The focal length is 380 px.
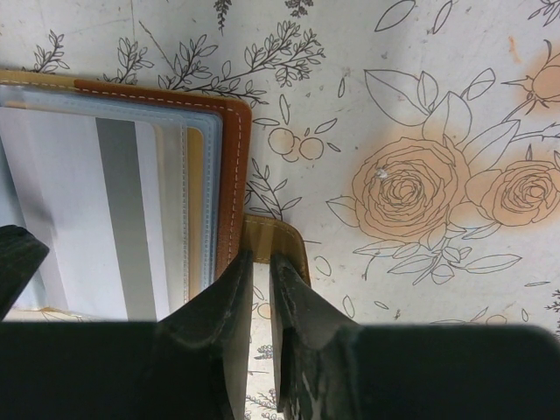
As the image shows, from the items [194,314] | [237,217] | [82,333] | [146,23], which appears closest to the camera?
[82,333]

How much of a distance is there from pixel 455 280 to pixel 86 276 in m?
0.154

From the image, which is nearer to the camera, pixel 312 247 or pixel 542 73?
pixel 542 73

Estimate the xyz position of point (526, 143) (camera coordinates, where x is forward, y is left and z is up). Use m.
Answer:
(0.128, -0.081, 0.022)

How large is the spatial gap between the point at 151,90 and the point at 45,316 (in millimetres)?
123

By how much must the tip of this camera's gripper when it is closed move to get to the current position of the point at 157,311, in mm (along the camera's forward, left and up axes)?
(18, 47, -26)

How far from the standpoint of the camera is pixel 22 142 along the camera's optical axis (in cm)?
12.7

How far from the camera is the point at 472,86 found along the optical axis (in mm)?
119

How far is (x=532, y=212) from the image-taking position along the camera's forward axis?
14.0 cm

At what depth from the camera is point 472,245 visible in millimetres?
147

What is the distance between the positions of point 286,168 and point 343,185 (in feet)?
0.070

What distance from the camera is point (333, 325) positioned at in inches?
3.11

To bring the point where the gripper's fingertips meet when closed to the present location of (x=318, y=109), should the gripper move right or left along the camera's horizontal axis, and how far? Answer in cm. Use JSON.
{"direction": "right", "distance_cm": 2.0}

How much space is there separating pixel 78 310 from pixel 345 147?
0.455 ft

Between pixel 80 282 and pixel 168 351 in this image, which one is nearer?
pixel 168 351

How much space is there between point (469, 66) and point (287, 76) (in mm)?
55

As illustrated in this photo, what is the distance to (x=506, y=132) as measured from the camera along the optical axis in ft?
0.413

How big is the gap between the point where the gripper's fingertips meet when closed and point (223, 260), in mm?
15

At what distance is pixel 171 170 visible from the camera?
0.132 metres

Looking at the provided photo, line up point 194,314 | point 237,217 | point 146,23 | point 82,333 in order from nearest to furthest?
point 82,333
point 194,314
point 146,23
point 237,217

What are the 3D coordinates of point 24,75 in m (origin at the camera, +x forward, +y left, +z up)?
(0.118, 0.083, 0.043)

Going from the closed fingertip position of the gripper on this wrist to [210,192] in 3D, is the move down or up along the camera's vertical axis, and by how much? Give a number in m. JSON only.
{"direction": "up", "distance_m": 0.026}

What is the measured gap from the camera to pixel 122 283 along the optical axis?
0.522 feet

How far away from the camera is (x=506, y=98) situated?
0.121m

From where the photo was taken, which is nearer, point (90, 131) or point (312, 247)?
point (90, 131)

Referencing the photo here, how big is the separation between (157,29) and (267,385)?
0.541 feet

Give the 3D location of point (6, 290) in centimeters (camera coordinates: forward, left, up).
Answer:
(11.7, 8.8, -2.6)
